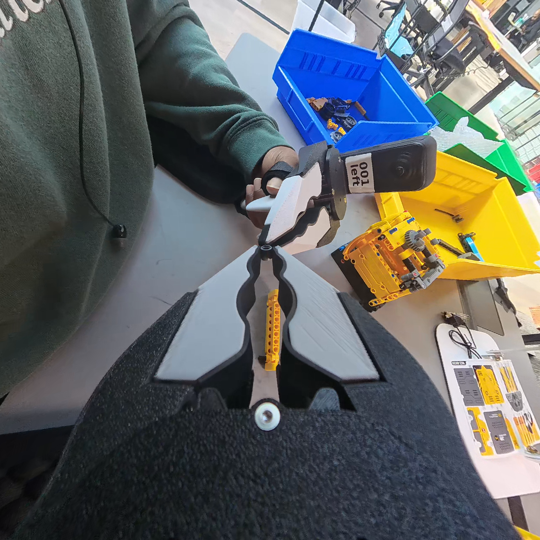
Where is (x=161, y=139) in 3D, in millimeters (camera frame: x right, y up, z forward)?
(-140, 169, 292)

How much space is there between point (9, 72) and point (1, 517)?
25.0 centimetres

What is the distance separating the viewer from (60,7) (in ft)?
0.426

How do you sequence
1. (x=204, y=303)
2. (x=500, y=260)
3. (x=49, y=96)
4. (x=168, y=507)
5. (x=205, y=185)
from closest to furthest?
(x=168, y=507) < (x=204, y=303) < (x=49, y=96) < (x=205, y=185) < (x=500, y=260)

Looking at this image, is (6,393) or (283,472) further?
(6,393)

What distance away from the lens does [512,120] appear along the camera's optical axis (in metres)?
4.052

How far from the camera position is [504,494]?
11.95 inches

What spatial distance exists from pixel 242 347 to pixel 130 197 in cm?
22.1

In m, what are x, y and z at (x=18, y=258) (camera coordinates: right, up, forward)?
(-0.151, 0.007, 0.136)

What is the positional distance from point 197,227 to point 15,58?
0.605ft

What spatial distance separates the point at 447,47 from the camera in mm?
2543

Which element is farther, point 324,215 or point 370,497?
point 324,215

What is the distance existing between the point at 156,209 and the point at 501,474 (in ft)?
1.912

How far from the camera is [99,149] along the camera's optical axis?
0.538ft

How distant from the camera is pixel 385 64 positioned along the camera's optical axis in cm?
52.5

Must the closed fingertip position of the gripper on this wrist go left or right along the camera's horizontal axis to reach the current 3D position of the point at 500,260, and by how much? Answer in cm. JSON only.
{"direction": "right", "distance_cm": 48.1}

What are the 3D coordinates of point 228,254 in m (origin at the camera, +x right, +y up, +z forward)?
(-0.053, 0.020, 0.288)

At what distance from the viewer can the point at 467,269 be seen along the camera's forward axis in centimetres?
35.4

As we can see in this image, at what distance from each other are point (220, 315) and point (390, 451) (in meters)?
0.060

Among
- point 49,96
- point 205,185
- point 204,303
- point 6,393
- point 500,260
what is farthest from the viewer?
point 500,260

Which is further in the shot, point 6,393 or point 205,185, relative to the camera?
point 205,185

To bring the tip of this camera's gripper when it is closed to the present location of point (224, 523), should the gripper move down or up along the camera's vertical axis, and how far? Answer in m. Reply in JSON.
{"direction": "down", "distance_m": 0.057}

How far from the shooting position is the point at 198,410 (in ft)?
0.177

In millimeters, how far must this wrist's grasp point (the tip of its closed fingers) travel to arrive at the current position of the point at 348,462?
121

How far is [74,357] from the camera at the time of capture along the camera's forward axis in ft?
0.635

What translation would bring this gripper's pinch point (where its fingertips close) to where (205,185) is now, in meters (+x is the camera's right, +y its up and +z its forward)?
(-0.084, 0.097, 0.144)

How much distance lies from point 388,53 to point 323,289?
8.874 feet
